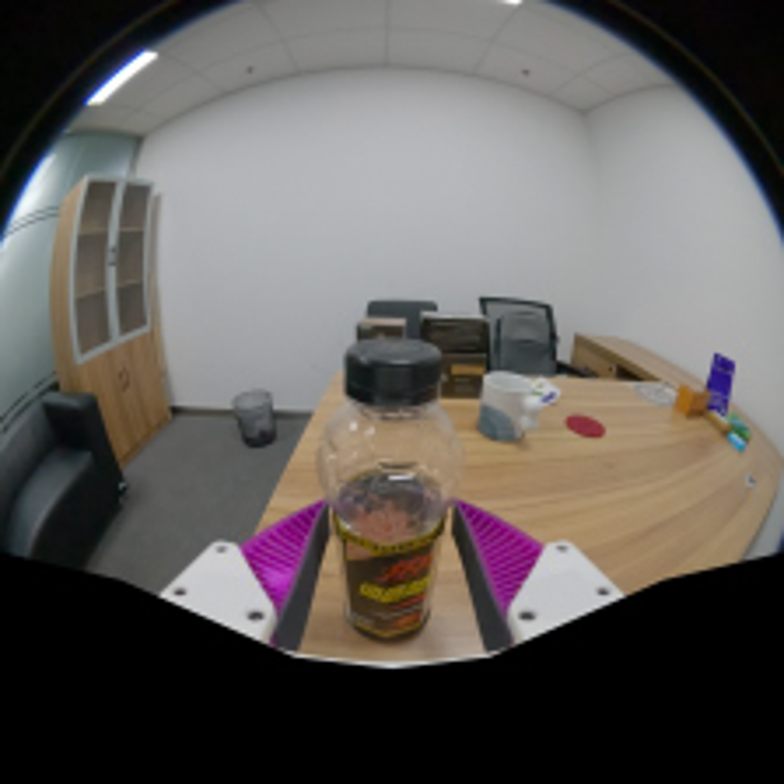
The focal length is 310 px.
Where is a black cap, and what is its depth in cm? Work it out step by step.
Pixel: (383, 372)
Edges: (348, 372), (439, 372)
Span in the image = 439 - 348 = 91 px
Actual span: about 3.2 cm
Depth = focal length * actual span / span in the image = 310 * 3.2 / 91 = 10.9 cm
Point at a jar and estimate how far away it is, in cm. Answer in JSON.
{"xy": [390, 460], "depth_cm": 10.8}
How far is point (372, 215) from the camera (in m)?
1.60
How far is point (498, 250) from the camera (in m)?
1.69
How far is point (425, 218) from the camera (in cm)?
161.8
